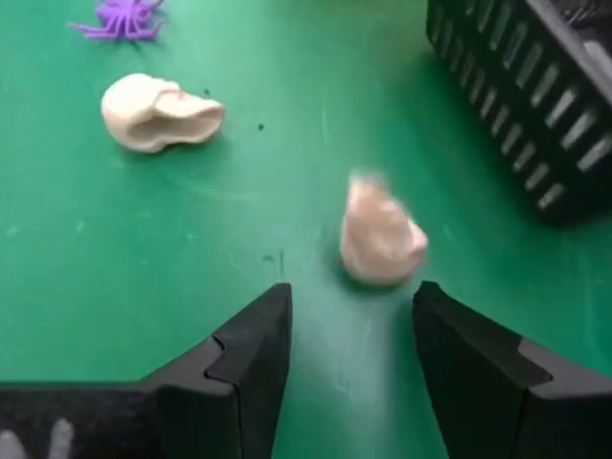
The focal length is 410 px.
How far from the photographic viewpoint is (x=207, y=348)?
0.07m

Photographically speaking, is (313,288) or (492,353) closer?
(492,353)

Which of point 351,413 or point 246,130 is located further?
point 246,130

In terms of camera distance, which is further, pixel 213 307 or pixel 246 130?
pixel 246 130

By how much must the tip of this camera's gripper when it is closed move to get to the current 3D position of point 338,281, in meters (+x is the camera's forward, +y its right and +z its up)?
(0.010, -0.003, 0.004)

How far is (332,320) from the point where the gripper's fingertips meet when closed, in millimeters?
10

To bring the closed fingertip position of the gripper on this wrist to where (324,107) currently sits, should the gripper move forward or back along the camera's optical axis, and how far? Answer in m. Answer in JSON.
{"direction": "forward", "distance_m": 0.035}

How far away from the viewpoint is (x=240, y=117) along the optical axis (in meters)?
0.14

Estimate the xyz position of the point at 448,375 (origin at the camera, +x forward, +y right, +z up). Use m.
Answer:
(0.084, 0.029, -0.030)

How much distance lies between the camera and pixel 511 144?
5.02 inches

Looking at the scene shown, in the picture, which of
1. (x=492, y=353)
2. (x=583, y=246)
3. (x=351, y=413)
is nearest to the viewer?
(x=492, y=353)

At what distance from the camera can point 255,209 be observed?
0.13m

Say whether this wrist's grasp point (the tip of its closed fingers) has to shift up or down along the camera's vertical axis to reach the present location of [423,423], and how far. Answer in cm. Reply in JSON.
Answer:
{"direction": "down", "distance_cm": 3.1}

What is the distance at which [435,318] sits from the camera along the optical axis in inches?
3.49

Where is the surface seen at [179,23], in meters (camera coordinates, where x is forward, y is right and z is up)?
(0.156, -0.048, 0.078)

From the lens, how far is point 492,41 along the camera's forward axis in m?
0.12

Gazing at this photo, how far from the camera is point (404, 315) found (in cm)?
11.6

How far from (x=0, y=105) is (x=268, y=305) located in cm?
11.9

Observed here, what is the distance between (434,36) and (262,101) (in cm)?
6.7

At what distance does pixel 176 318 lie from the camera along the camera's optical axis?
0.11 meters

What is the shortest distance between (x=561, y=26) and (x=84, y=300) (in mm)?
141

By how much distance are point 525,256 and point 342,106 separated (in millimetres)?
78

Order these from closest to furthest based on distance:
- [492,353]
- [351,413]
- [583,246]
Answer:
[492,353] → [351,413] → [583,246]

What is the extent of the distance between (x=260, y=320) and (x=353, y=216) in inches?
1.69

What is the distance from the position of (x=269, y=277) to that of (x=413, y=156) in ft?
0.21

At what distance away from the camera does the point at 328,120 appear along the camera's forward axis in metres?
0.14

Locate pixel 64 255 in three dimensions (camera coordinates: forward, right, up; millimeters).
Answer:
(118, -68, -7)
